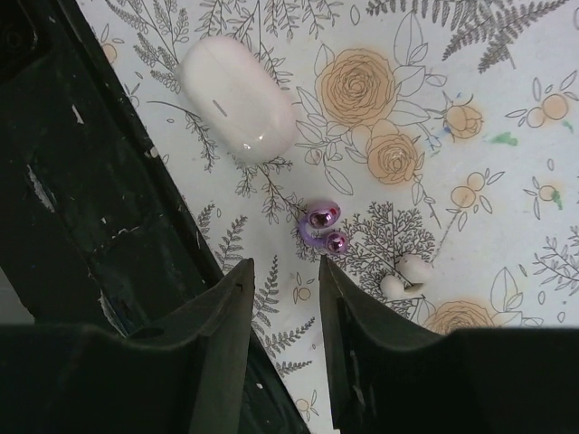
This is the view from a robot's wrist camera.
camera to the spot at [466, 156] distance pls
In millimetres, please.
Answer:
184
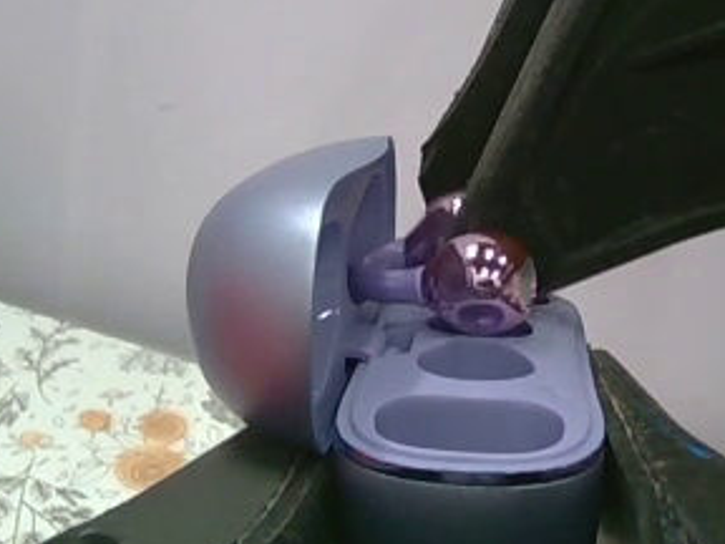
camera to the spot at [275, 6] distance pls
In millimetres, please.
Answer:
616
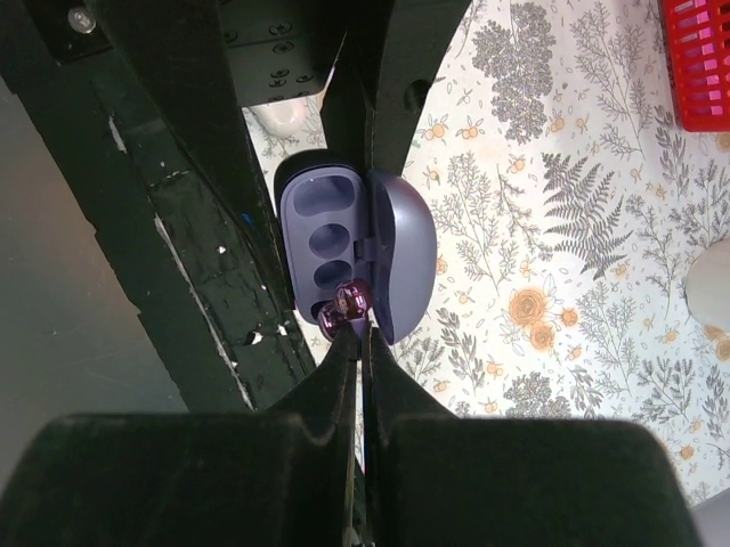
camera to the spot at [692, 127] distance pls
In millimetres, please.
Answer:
465
